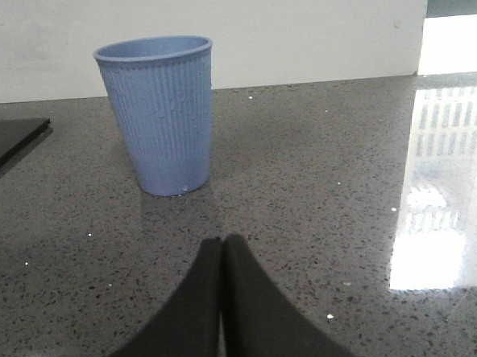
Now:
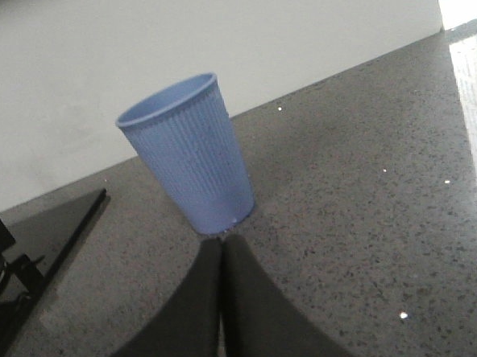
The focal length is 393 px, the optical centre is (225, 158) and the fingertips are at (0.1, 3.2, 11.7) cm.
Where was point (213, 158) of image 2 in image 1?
[185, 122]
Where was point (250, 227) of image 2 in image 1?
[199, 200]
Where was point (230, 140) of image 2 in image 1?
[205, 110]
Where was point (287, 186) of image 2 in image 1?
[243, 172]
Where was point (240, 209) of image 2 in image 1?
[193, 179]
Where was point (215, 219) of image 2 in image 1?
[166, 182]
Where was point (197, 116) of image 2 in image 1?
[183, 76]
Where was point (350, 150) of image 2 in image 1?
[310, 156]
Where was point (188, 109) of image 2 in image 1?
[176, 65]
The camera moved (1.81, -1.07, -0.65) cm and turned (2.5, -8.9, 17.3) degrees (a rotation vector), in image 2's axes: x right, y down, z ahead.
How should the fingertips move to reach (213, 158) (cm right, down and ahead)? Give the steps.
In image 1: (185, 122)
Lens distortion: small
With the camera's turn undone = (185, 122) rotated by (-2.5, 8.9, -17.3) degrees = (239, 143)
Shift in x = 239 − 213 = 26 px
Pixels from centre = 239 − 225 = 14 px
Depth = (focal length × move right − pixels from centre × move ahead) / shift = (393 × 1.81 − 14 × (-0.65)) / 26 = (711.33 − (-9.1)) / 26 = 720.43 / 26 = 27.7 cm
Right of the camera = (x − centre x) × depth / focal length = (213 − 225) × 27.7 / 393 = -0.8 cm
Down from the camera = (y − centre y) × depth / focal length = (158 − 158) × 27.7 / 393 = 0.0 cm
Offset = (right, down, depth) − fingertips = (-0.8, 0.0, 27.7) − (0.1, 3.2, 11.7) = (-0.9, -3.2, 16.0) cm
Would the fingertips close on that exact spot? no
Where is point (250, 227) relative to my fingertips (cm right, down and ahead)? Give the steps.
In image 1: (199, 200)
Lens distortion: small
With the camera's turn undone = (199, 200) rotated by (-2.5, 8.9, -17.3) degrees = (276, 214)
Shift in x = 276 − 250 = 26 px
Pixels from centre = 276 − 225 = 51 px
Depth = (focal length × move right − pixels from centre × move ahead) / shift = (393 × 1.81 − 51 × (-0.65)) / 26 = (711.33 − (-33.15)) / 26 = 744.48 / 26 = 28.6 cm
Right of the camera = (x − centre x) × depth / focal length = (250 − 225) × 28.6 / 393 = 1.8 cm
Down from the camera = (y − centre y) × depth / focal length = (227 − 158) × 28.6 / 393 = 5.0 cm
Offset = (right, down, depth) − fingertips = (1.8, 5.0, 28.6) − (0.1, 3.2, 11.7) = (1.7, 1.8, 16.9) cm
Would the fingertips close on that exact spot? no
